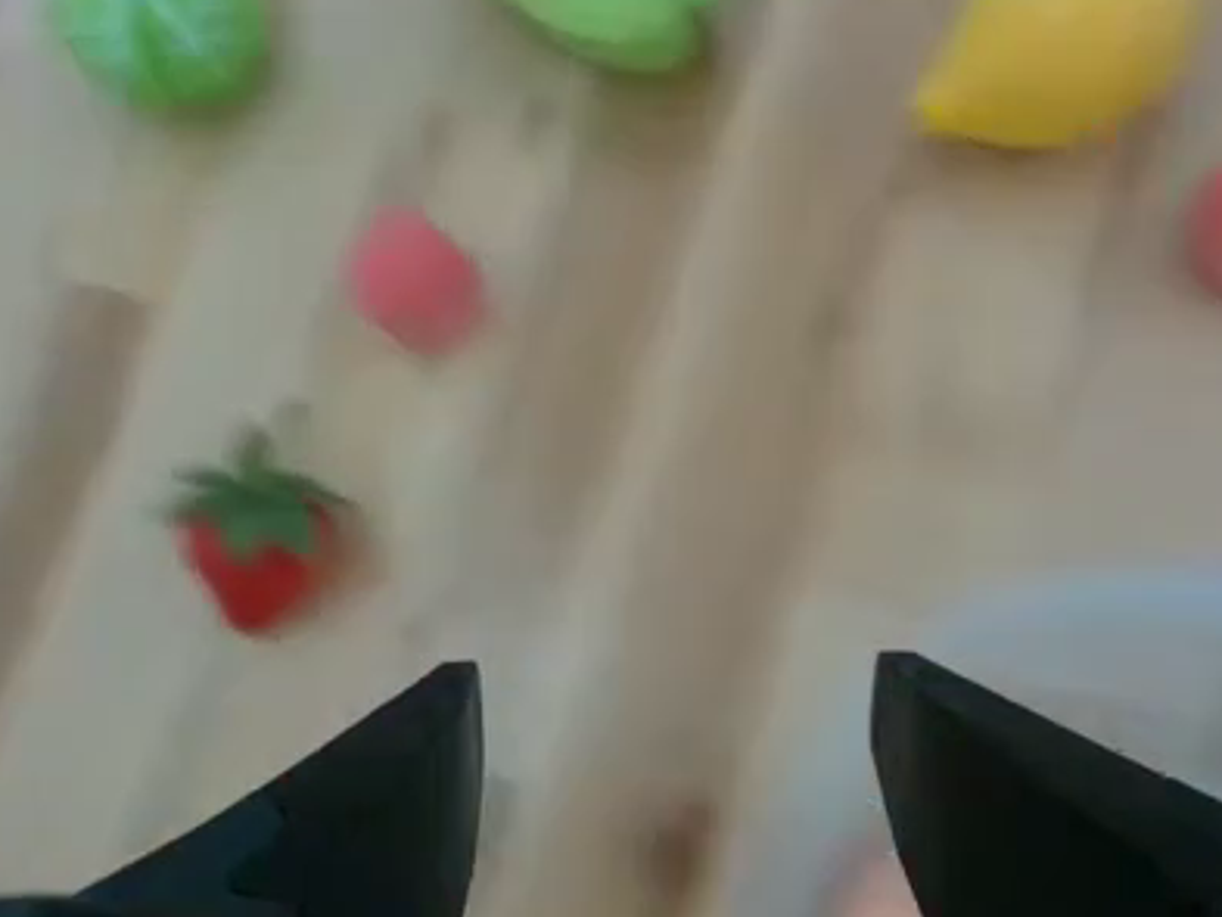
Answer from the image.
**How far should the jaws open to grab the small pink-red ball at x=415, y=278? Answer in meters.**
About 0.034 m.

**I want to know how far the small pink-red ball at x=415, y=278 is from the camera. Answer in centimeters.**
The small pink-red ball at x=415, y=278 sits about 22.9 cm away.

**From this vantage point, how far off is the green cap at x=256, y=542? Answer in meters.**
It's roughly 0.213 m from the lens.

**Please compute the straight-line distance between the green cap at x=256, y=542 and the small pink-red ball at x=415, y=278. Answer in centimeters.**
Straight line: 6.9 cm.

